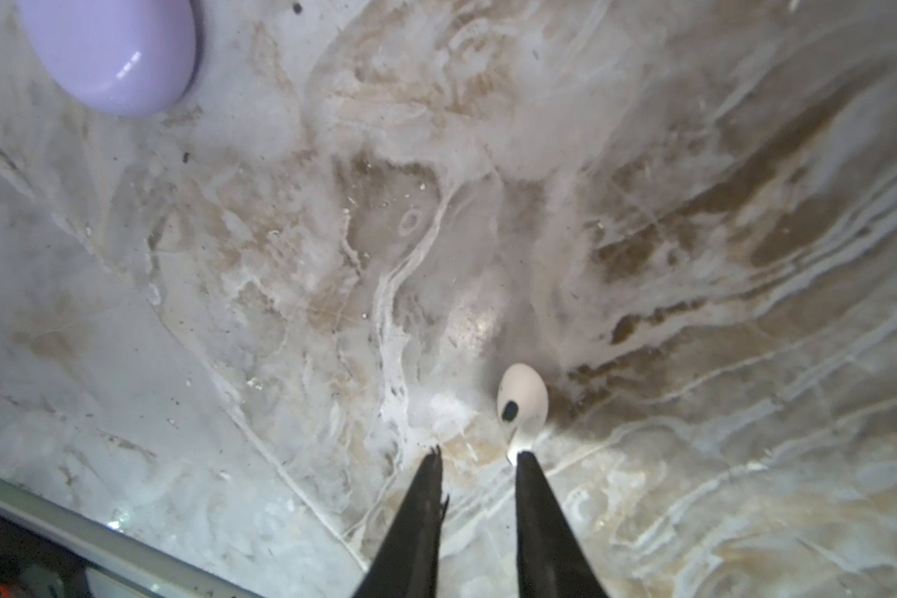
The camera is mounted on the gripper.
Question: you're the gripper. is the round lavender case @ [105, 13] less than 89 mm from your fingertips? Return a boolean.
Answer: False

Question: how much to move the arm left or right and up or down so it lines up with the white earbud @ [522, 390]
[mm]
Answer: right by 14, up by 7

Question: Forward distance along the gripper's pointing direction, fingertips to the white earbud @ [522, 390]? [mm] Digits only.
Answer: 19

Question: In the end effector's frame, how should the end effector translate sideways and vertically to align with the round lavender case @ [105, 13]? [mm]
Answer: left by 96, up by 97

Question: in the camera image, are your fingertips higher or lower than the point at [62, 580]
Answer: Higher

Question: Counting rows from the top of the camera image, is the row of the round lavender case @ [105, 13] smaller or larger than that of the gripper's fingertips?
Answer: Smaller

